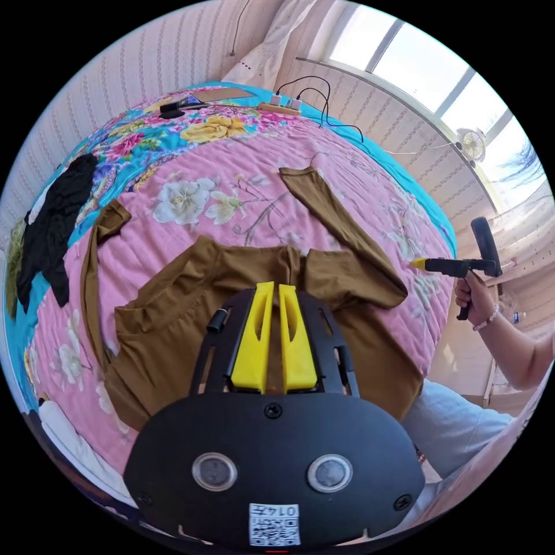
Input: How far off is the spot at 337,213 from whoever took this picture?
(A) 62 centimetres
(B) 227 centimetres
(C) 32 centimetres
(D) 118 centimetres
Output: C
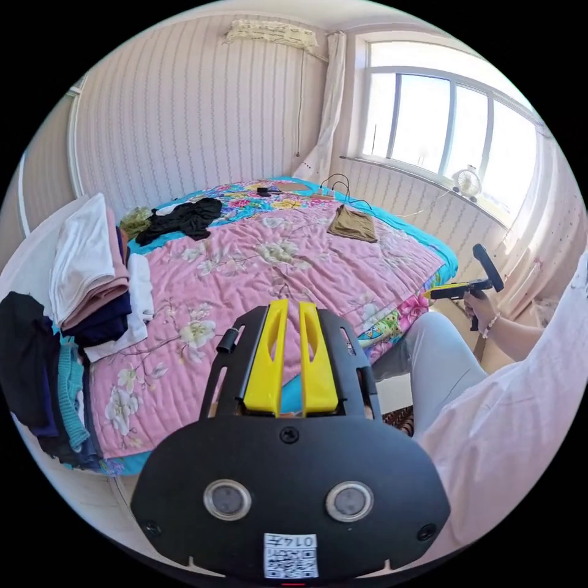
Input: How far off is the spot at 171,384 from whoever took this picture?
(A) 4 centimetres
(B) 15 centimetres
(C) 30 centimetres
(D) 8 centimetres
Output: C
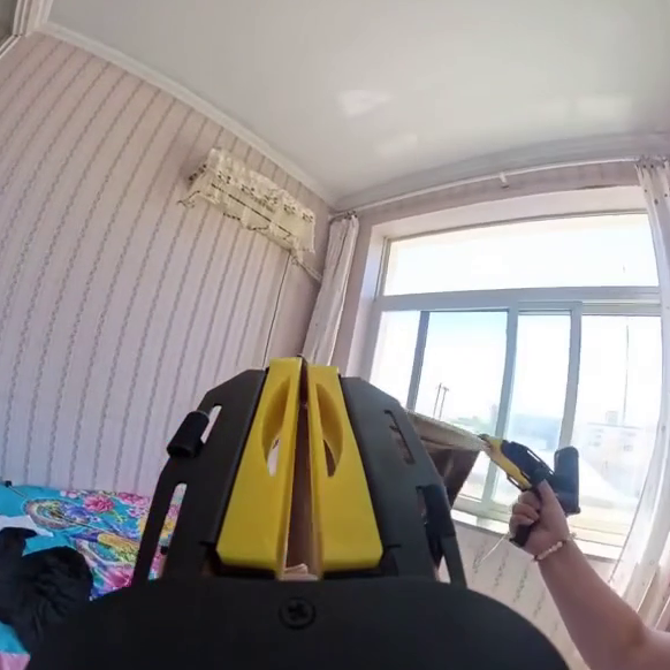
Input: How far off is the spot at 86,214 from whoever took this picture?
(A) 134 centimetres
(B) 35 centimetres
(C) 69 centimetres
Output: A
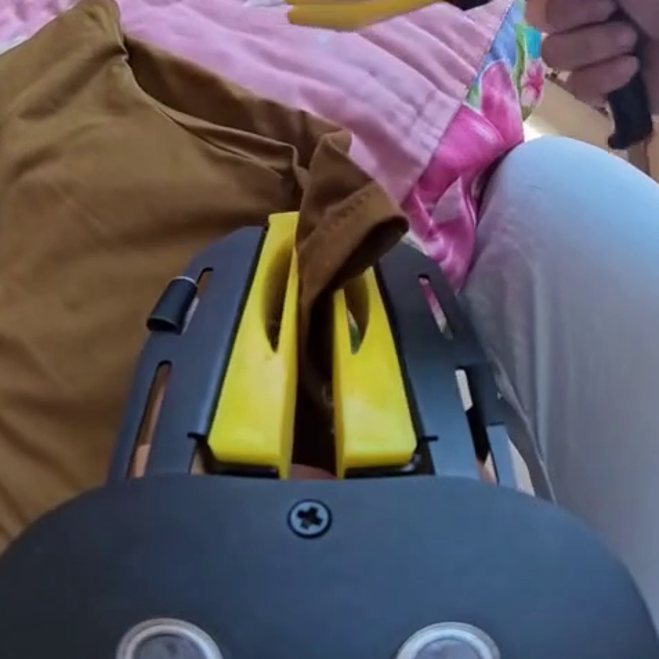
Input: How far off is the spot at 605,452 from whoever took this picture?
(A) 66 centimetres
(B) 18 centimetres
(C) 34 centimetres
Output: B
